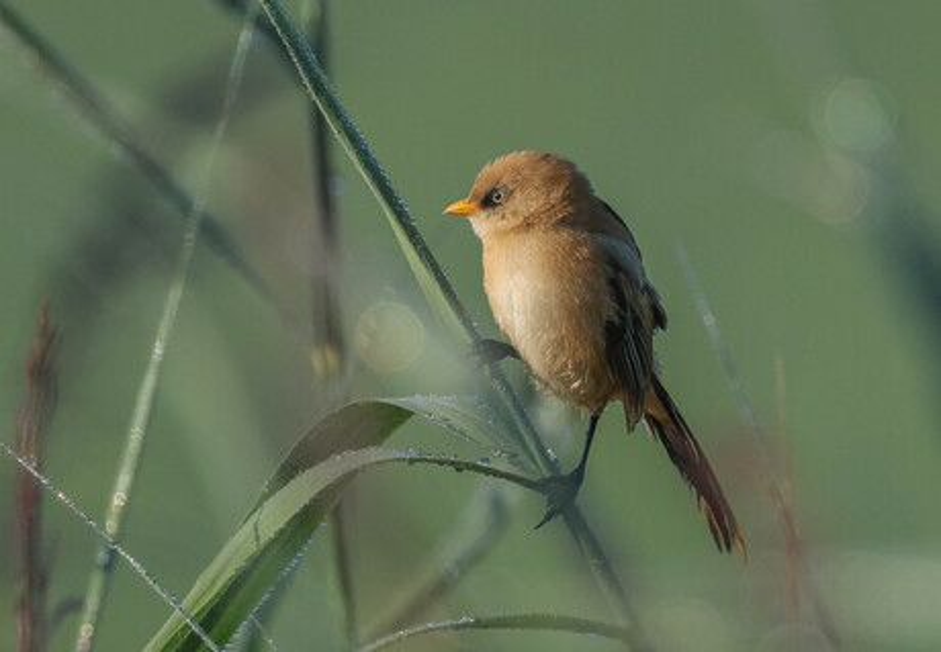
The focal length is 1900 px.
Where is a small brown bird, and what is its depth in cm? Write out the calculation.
Location: (579, 311)
Edges: (498, 160), (743, 556)
Size in pixels = sqrt((743 - 498)**2 + (556 - 160)**2) = 466 px
Physical size ~ 13.3 cm
Depth = focal length * physical size / size in pixels = 1900 * 13.3 / 466 = 54.2 cm
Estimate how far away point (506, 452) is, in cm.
41.2
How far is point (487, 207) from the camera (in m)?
0.574
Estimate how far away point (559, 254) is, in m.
0.545
